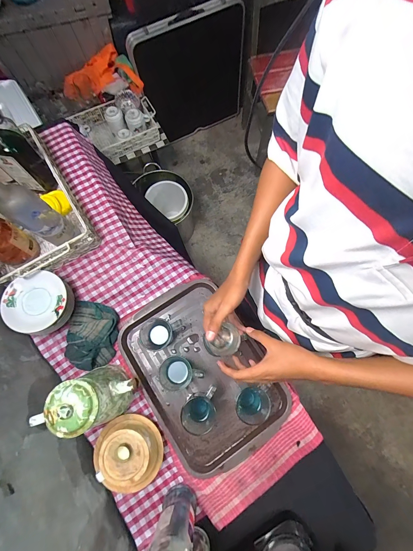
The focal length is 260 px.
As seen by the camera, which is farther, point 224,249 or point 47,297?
point 224,249

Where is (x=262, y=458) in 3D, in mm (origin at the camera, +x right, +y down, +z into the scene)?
(135, 439, 617)

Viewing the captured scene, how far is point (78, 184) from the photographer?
766 mm

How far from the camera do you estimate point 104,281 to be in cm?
70.2

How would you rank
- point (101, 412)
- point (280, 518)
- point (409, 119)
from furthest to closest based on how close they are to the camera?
point (280, 518) > point (101, 412) > point (409, 119)

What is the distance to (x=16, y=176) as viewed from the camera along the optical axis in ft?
2.252

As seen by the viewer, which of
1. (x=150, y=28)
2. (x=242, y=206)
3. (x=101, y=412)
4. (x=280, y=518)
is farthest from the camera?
(x=242, y=206)

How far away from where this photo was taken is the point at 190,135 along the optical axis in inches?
69.15

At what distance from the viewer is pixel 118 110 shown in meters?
1.149

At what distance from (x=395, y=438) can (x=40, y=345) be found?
162.0 cm

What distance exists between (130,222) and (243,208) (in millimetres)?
980

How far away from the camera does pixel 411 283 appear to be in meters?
0.196

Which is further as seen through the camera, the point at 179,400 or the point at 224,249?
the point at 224,249

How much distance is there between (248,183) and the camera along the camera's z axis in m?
1.702

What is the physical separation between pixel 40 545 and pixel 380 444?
147.3cm

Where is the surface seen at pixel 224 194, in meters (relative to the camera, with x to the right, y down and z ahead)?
(0.120, -0.529, 1.681)

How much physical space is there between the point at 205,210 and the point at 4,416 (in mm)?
1381

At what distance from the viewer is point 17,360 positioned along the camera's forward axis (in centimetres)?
59.5

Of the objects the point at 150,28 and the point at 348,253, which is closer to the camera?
the point at 348,253

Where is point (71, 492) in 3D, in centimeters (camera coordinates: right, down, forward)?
(-27.3, 43.6, 51.9)

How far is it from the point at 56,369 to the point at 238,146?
1697 millimetres

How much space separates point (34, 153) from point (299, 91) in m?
0.659

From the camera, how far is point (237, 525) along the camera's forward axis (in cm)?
58.5
